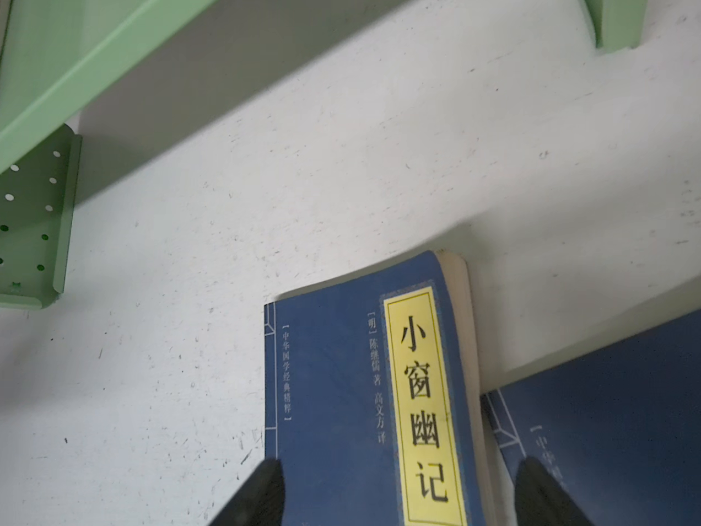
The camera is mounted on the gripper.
**Left of the end effector or right of it, where's the navy book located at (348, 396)? Format: JSON**
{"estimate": "left"}

**How much farther forward along the gripper's axis is the navy book than the fingertips, in cm? Format: JSON**
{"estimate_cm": 8}

